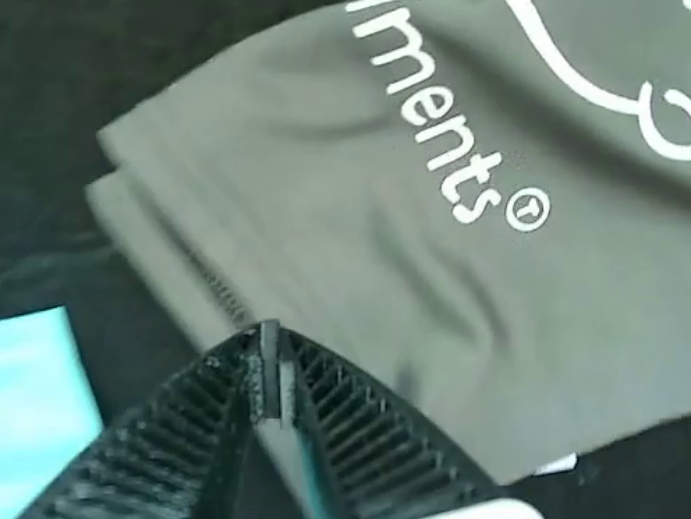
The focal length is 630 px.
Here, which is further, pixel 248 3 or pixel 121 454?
pixel 248 3

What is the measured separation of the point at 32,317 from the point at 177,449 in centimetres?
10.9

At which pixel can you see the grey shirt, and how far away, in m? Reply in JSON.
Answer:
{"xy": [459, 304], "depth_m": 0.174}

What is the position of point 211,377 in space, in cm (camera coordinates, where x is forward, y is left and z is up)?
(10.6, 2.3, -2.0)

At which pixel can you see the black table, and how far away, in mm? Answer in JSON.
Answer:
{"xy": [27, 95], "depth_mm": 168}

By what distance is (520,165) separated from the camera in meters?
0.173

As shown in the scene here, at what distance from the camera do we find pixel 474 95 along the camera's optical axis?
167mm

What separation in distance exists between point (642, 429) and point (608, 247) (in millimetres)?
65

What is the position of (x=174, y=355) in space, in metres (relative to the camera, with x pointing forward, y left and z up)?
(0.193, 0.052, -0.029)

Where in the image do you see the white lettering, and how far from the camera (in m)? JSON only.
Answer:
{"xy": [452, 138], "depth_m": 0.171}

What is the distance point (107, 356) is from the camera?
193mm

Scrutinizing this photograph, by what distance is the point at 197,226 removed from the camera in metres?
0.163

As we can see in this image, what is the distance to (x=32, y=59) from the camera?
6.50 inches

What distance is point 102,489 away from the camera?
80 millimetres

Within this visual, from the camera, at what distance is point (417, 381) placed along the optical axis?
0.174m

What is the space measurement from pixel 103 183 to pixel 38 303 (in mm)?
42

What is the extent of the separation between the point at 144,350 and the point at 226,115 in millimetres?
79

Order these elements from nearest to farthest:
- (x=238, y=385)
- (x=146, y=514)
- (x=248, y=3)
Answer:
(x=146, y=514) → (x=238, y=385) → (x=248, y=3)

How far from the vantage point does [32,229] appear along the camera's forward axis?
180 mm
